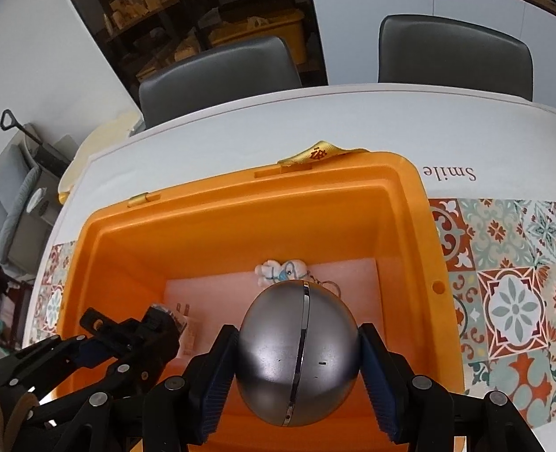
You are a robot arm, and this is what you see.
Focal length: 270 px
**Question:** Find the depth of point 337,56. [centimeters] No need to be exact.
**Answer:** 80

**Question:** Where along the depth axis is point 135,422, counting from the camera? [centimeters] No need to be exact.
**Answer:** 6

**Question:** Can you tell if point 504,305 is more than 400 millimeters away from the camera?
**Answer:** No

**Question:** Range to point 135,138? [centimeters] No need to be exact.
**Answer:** 60

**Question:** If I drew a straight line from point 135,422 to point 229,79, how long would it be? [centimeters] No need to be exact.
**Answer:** 60

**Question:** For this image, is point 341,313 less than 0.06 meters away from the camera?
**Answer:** No

